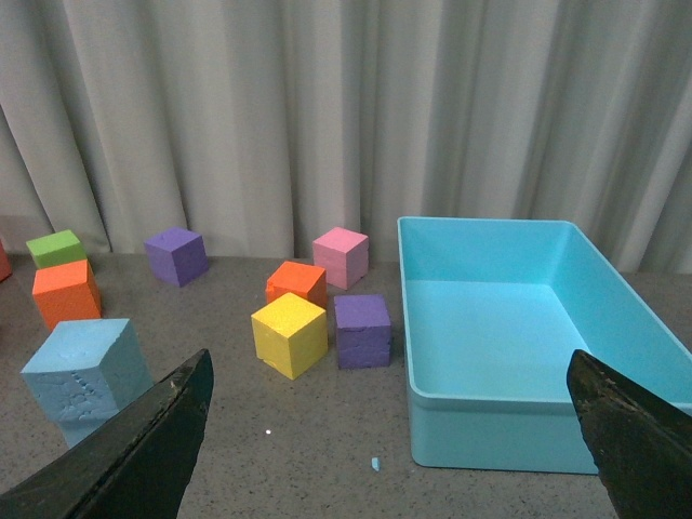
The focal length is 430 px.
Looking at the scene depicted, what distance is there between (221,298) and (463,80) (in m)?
0.466

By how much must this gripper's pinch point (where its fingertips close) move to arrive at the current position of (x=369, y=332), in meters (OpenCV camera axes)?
(0.016, 0.049, 0.359)

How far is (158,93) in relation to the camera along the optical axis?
59.3cm

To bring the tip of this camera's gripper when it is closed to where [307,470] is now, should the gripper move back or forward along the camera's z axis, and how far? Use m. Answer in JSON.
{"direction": "forward", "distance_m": 0.276}

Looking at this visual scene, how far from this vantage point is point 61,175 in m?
0.643

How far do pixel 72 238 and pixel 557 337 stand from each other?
695 mm

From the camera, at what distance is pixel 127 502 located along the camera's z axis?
0.222 ft

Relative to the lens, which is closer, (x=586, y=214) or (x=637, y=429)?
(x=637, y=429)

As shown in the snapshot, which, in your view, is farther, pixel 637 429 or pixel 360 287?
pixel 360 287

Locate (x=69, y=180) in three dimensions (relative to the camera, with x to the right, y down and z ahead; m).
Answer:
(-0.423, -0.130, 0.652)

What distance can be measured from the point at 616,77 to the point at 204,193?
1.977 ft

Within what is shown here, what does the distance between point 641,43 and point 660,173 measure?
191mm

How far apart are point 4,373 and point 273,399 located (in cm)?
31.4

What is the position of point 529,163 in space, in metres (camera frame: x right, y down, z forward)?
(0.265, -0.147, 0.622)

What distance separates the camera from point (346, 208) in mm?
660

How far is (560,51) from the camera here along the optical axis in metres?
0.569

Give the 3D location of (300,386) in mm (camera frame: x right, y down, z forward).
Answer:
(-50, 131, 463)

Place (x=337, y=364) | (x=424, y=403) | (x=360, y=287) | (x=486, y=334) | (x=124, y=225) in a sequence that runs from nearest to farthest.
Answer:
(x=424, y=403) < (x=337, y=364) < (x=486, y=334) < (x=360, y=287) < (x=124, y=225)

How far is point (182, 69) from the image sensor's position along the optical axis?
1.931 ft

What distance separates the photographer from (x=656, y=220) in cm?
65.5

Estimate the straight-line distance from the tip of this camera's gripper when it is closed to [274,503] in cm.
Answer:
31.4

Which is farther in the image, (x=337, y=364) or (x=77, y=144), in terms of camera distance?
(x=77, y=144)

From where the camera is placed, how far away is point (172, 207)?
0.673 metres

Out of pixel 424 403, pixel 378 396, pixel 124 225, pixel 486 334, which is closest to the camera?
pixel 424 403

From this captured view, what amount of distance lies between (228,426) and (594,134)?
1.977 feet

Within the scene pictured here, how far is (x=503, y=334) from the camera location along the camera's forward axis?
1.748 feet

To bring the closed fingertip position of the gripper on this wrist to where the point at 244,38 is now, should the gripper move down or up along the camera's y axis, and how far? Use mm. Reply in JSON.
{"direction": "up", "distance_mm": 310}
